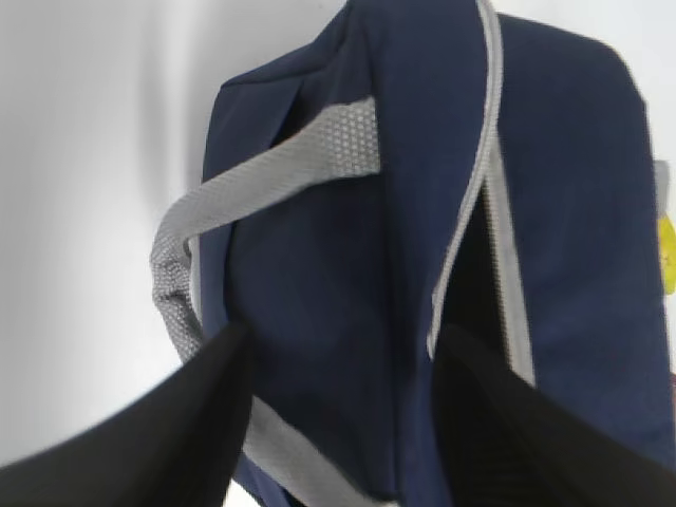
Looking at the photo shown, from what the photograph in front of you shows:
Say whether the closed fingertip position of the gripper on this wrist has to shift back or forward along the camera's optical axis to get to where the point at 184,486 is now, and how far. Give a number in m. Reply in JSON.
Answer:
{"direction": "back", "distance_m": 0.050}

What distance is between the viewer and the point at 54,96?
32.9 cm

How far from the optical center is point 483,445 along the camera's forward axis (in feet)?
0.29

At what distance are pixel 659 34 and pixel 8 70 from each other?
0.48 meters

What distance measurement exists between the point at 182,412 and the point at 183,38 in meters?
0.32

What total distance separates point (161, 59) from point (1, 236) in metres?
0.15

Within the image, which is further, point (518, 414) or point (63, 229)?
point (63, 229)

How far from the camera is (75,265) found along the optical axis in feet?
1.09

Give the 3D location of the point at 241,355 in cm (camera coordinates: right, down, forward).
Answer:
(-1.9, 2.4, 10.4)

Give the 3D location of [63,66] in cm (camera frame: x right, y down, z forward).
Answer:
(-17.3, -10.7, 33.0)

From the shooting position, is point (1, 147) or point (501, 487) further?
point (1, 147)

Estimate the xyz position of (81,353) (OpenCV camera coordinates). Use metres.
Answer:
(-0.164, 0.075, 0.336)

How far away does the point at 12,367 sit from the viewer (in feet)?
1.07

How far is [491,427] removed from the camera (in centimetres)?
8.5

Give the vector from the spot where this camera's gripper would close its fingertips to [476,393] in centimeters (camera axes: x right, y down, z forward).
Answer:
(2.2, -0.4, -2.9)

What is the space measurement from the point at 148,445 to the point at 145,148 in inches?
11.99

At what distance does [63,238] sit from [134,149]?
0.07m

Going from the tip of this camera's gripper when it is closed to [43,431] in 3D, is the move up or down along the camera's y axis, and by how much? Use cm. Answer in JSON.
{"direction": "down", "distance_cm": 9.2}

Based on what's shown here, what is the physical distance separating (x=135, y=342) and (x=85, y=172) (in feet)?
0.38

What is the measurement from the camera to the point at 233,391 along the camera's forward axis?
0.330 ft

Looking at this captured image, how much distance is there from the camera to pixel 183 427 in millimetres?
74

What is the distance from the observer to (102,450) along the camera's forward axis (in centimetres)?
6.6

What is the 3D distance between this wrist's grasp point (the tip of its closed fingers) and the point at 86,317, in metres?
0.27

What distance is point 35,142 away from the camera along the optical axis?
1.073 ft
